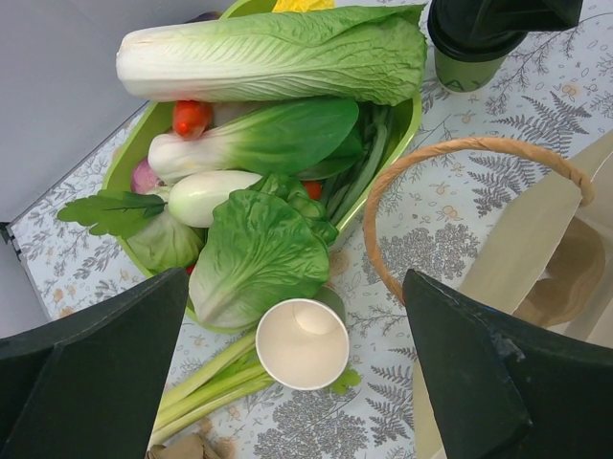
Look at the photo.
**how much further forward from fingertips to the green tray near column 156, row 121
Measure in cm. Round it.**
32

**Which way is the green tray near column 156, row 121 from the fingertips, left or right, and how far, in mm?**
178 to the left

